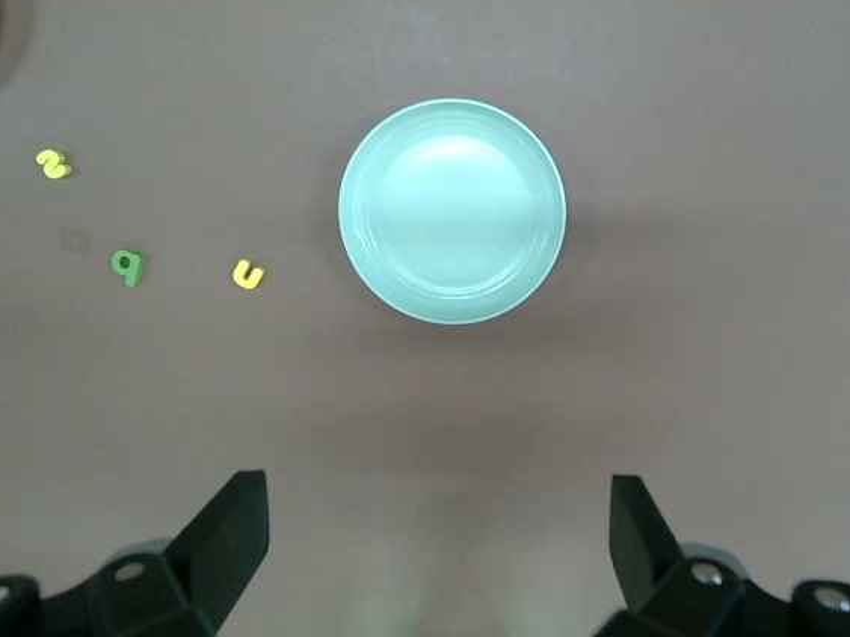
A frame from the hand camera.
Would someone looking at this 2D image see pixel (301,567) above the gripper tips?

no

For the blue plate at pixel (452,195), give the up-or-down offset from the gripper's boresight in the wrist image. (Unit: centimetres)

up by 9.0

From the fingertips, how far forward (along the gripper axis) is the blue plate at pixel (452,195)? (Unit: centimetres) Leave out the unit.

37.9

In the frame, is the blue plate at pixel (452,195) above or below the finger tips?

above

